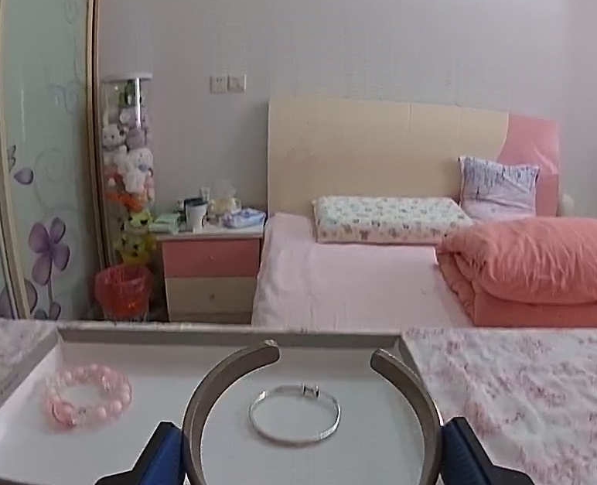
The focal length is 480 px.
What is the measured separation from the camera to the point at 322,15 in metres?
2.157

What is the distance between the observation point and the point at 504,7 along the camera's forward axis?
213.0 cm

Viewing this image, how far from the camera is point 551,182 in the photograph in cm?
222.4

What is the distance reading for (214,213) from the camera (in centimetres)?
220.3

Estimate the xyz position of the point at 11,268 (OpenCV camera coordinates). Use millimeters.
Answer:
(-1047, 61, 1520)

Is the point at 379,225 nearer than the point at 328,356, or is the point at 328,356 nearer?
the point at 328,356

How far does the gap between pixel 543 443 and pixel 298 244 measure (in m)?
1.580

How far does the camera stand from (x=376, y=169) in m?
2.258

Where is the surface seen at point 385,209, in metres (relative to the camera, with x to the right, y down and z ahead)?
(0.374, -0.148, 2.045)

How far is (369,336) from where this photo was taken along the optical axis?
412mm

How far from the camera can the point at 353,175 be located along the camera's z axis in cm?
226.4

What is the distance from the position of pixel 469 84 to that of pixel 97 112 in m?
1.862

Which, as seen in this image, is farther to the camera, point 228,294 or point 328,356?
point 228,294

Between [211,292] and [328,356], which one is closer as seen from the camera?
[328,356]

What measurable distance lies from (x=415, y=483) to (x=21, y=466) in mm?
273

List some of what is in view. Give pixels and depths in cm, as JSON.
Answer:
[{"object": "floral cloth", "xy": [585, 423], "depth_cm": 31.8}]

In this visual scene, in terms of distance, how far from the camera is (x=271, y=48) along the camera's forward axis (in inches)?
86.44

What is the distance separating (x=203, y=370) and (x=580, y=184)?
2.614 metres
